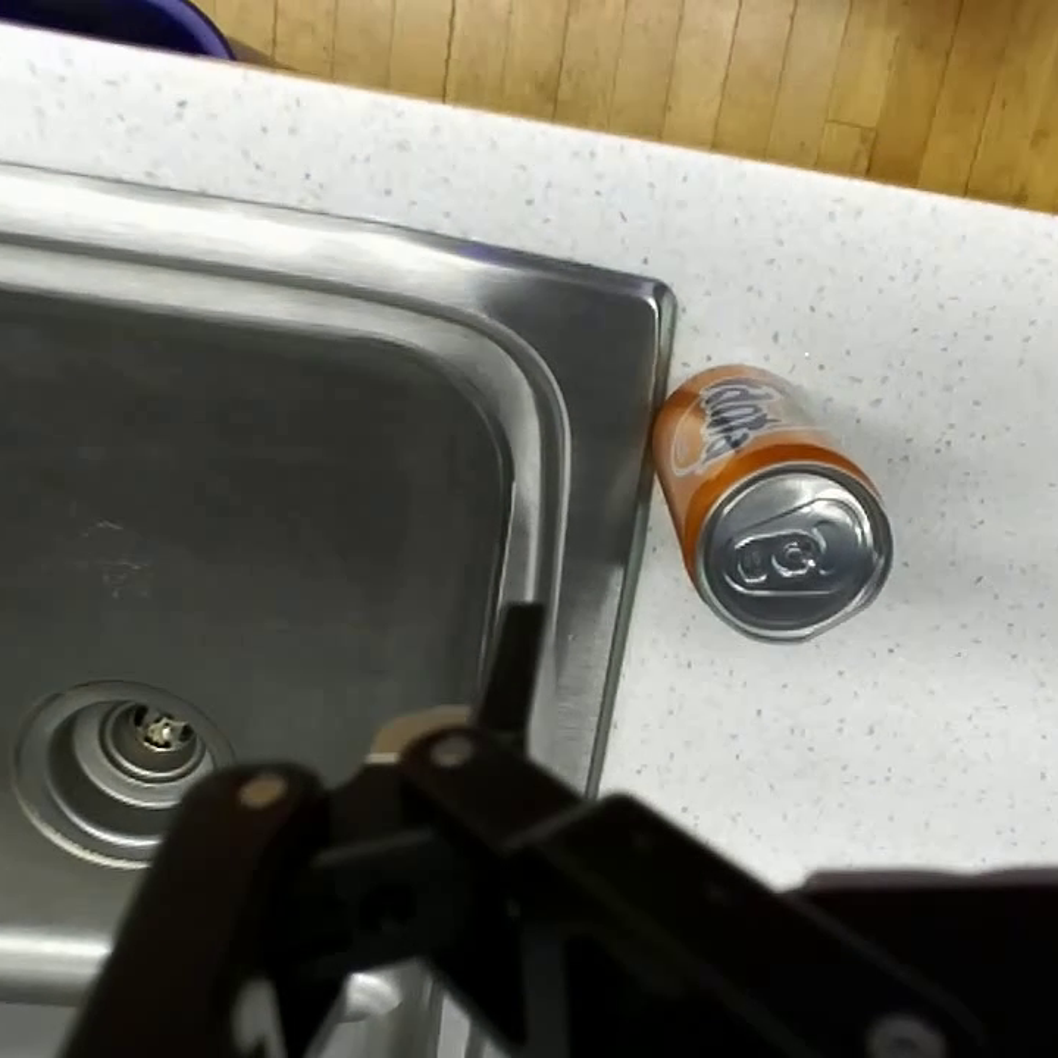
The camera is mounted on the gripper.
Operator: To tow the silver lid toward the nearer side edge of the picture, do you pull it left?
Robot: No.
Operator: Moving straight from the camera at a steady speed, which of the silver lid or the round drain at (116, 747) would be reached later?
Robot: The round drain.
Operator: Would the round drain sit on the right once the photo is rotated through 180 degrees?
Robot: Yes.
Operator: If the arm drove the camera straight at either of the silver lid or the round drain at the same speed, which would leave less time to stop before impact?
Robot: The silver lid.
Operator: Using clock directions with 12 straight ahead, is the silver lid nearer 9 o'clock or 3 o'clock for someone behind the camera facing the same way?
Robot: 3 o'clock.
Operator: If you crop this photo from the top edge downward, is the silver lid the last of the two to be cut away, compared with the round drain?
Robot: No.
